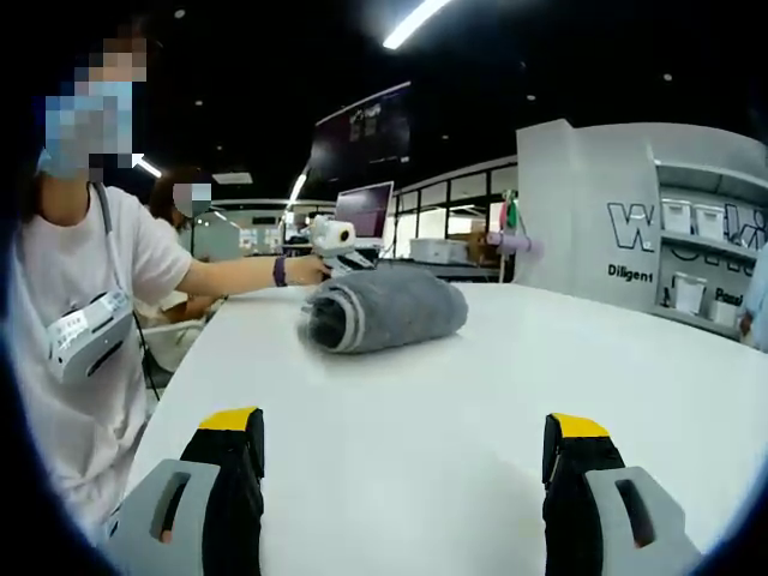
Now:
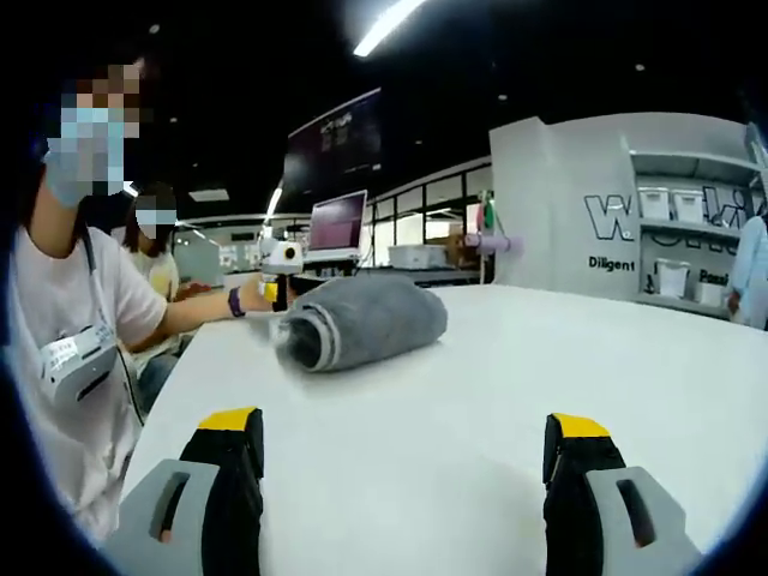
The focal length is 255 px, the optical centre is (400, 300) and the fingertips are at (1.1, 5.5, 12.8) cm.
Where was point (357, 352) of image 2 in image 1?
[379, 333]
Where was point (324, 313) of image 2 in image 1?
[351, 294]
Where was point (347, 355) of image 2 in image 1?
[370, 336]
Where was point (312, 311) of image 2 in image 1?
[339, 292]
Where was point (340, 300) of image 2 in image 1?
[366, 283]
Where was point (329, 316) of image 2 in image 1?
[355, 297]
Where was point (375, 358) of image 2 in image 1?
[396, 343]
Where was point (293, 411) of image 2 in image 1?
[310, 392]
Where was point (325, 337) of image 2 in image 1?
[350, 317]
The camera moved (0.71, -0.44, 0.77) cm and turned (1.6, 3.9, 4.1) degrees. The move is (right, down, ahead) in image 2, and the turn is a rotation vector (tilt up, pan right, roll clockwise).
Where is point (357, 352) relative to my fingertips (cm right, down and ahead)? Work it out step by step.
Same point in image 1: (379, 333)
Lens distortion: small
Corrected for the turn = (379, 333) rotated by (-1.6, -3.9, -4.1) degrees = (364, 343)
Disparity in y = 343 - 352 = -9 px, too small to triangulate
Depth by eye ≈ 24.8 cm
Right of the camera ≈ -4.3 cm
Down from the camera ≈ 5.2 cm
From the fingertips = (right, down, depth) - fingertips = (-4.3, 5.2, 24.8) - (1.1, 5.5, 12.8) = (-5.4, -0.3, 12.0) cm
Would the fingertips close on that exact spot? no
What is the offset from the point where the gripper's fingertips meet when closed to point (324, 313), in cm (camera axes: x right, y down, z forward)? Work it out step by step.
Same point in image 1: (351, 294)
Lens distortion: small
Corrected for the turn = (351, 294) rotated by (-1.6, -3.9, -4.1) degrees = (333, 305)
Disparity in x = 333 - 324 = 9 px, too small to triangulate
Depth by eye ≈ 23.2 cm
Right of the camera ≈ -7.1 cm
Down from the camera ≈ 1.3 cm
From the fingertips = (right, down, depth) - fingertips = (-7.1, 1.3, 23.2) - (1.1, 5.5, 12.8) = (-8.2, -4.2, 10.4) cm
Would the fingertips close on that exact spot? no
